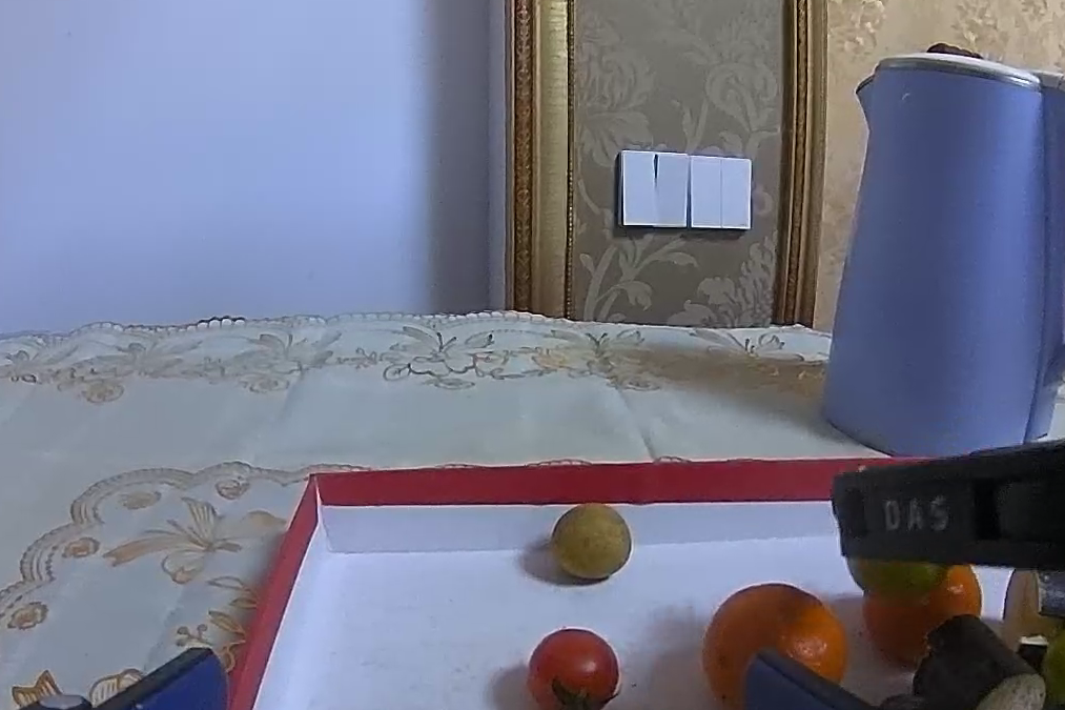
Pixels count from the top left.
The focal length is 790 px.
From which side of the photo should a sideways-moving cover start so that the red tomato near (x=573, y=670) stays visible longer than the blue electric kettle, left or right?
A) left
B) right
B) right
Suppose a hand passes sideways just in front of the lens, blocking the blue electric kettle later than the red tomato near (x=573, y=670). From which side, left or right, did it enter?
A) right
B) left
B) left
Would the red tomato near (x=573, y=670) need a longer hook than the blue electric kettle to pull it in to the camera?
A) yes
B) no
B) no
